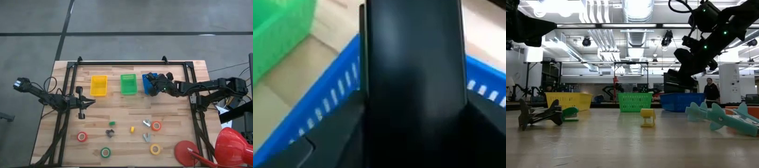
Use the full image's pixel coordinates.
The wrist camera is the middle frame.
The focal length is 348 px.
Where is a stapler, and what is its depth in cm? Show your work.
Position in the image: (411, 63)
Edges: (366, 94), (466, 89)
Apparent size = √((466 - 366)² + (94 - 89)²) = 100 px
True size ≈ 2.7 cm
Depth = focal length · true size / apparent size = 348 · 2.7 / 100 = 9.4 cm
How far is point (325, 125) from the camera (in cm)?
8.1
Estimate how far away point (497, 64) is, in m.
0.283
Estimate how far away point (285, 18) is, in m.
0.227
